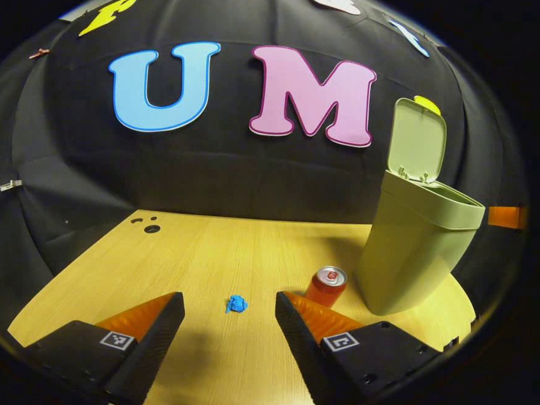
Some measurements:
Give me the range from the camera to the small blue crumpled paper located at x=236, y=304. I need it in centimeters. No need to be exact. ~31 centimeters
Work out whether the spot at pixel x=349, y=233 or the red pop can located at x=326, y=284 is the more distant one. the spot at pixel x=349, y=233
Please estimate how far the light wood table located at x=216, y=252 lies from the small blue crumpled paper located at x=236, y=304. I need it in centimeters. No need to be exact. ~21 centimeters
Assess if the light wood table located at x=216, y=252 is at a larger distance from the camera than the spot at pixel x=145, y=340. yes
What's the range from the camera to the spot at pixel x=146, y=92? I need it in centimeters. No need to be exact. ~37 centimeters
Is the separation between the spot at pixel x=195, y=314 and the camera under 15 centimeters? no
